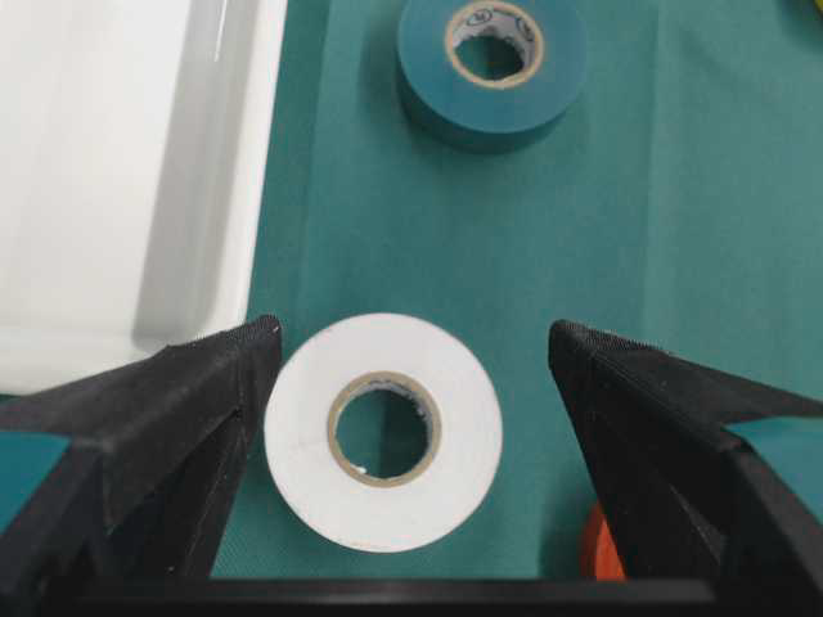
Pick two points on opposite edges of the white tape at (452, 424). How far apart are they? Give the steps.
Actual size ≈ 7.5 cm
Opposite edges: (383, 314), (383, 552)
Apparent size = 552 - 314 = 238 px
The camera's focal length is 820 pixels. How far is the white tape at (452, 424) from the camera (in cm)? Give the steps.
Distance = focal length * actual size / apparent size = 820 * 7.5 / 238 = 25.8 cm
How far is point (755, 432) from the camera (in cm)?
9.7
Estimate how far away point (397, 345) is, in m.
0.267
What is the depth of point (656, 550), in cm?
12.1
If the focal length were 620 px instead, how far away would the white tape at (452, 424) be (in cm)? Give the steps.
Distance = focal length * actual size / apparent size = 620 * 7.5 / 238 = 19.5 cm
